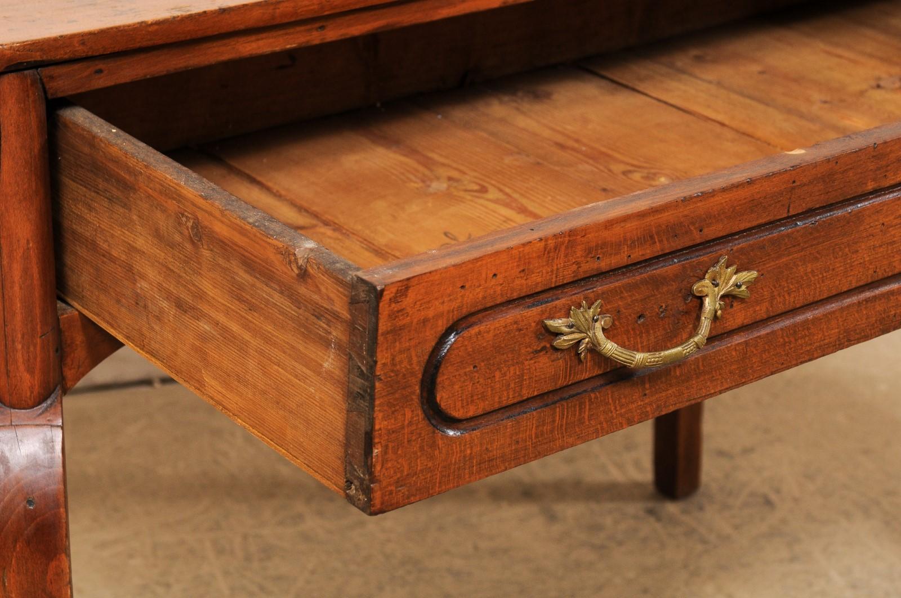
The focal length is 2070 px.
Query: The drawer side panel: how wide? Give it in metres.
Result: 0.11m
